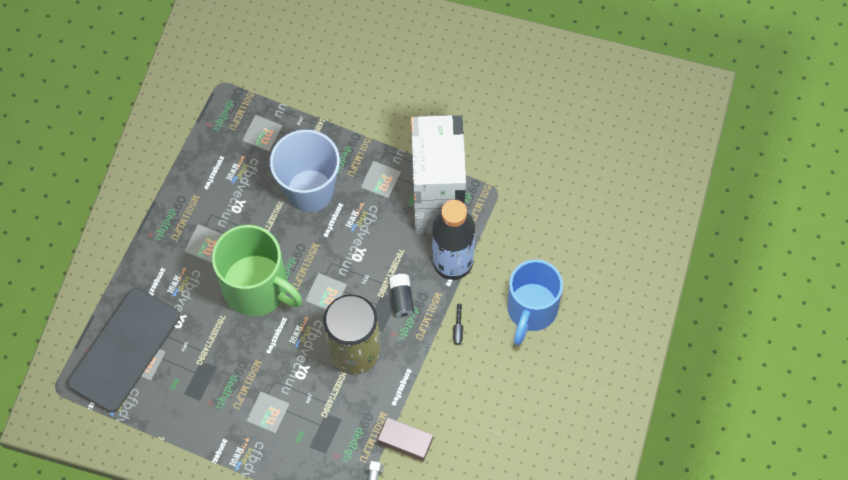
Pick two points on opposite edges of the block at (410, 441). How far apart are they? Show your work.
Actual span ≈ 6.1 cm
Edge pixels: (382, 430), (428, 448)
Span in pixels = sqrt((428 - 382)^2 + (448 - 430)^2) = 49 px
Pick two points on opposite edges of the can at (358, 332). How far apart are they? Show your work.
Actual span ≈ 6.4 cm
Edge pixels: (326, 339), (378, 329)
Span in pixels = sqrt((378 - 326)^2 + (339 - 329)^2) = 53 px
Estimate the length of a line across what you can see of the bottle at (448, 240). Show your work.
Actual span ≈ 5.1 cm
Edge pixels: (433, 240), (474, 240)
Span in pixels = 474 - 433 = 41 px
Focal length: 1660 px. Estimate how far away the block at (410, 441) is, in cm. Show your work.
Distance = focal length * actual span / span in pixels = 1660 * 6.1 / 49 = 206.7 cm
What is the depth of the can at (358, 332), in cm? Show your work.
Distance = focal length * actual span / span in pixels = 1660 * 6.4 / 53 = 200.5 cm
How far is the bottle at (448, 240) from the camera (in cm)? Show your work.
Distance = focal length * actual span / span in pixels = 1660 * 5.1 / 41 = 206.5 cm
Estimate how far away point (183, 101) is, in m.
2.27
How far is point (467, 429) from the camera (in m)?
2.09
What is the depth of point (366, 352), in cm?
205.0
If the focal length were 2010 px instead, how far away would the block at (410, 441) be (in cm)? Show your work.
Distance = focal length * actual span / span in pixels = 2010 * 6.1 / 49 = 250.2 cm
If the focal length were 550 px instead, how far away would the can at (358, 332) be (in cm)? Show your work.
Distance = focal length * actual span / span in pixels = 550 * 6.4 / 53 = 66.4 cm
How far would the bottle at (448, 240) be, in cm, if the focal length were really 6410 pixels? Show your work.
Distance = focal length * actual span / span in pixels = 6410 * 5.1 / 41 = 797.3 cm
